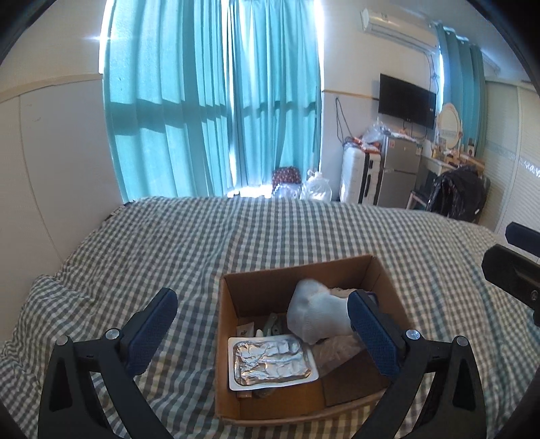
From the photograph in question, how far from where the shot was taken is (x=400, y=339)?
62mm

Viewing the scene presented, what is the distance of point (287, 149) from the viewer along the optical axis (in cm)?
214.8

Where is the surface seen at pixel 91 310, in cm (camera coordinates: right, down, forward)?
(-34.3, 15.8, 28.9)

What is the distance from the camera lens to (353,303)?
10.1cm

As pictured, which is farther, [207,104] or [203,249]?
[207,104]

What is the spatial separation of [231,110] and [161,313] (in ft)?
7.145

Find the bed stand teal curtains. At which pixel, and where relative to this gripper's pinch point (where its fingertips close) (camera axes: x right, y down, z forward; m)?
(216,101), offset (-0.392, -1.153, 1.381)

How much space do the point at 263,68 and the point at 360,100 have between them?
1027 millimetres

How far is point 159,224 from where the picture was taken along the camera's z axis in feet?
1.701

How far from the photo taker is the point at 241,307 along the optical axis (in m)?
0.305

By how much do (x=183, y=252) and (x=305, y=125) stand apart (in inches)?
78.44

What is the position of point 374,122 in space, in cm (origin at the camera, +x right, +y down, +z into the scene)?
(113.4, -109.4, 165.6)

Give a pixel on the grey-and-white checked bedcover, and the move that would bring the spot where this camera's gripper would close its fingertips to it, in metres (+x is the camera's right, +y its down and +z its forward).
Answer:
(169,243), offset (-0.220, -0.006, 0.330)

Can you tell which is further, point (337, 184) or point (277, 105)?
point (337, 184)

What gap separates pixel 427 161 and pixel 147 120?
238.2cm

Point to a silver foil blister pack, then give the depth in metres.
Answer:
[272, 358], 0.208 metres

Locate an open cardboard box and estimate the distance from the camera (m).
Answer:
(222, 360), 0.180 m

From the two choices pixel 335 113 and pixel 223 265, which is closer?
pixel 223 265

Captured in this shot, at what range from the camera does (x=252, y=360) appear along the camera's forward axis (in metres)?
0.204

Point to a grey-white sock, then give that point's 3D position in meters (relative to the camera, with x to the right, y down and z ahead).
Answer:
(319, 316), at (0.065, 0.096, 0.215)

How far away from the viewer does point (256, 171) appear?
7.400ft

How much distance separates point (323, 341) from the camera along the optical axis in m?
0.216
